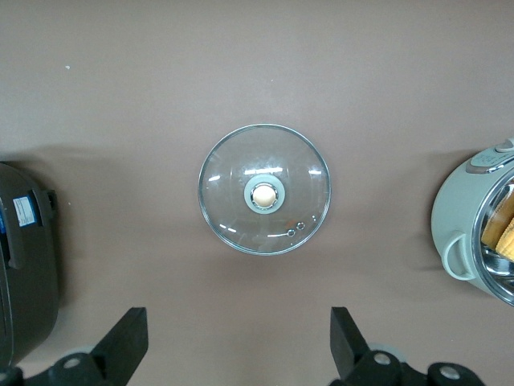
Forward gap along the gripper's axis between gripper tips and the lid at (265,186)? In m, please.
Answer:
The approach-axis offset between the TCP and the lid at (265,186) is 0.37 m.
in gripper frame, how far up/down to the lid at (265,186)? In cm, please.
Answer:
The gripper's vertical error to the lid at (265,186), expressed in its own frame, is 5 cm up.
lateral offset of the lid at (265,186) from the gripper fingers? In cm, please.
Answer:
Taken left-right from the claw, the lid at (265,186) is located 2 cm to the right.
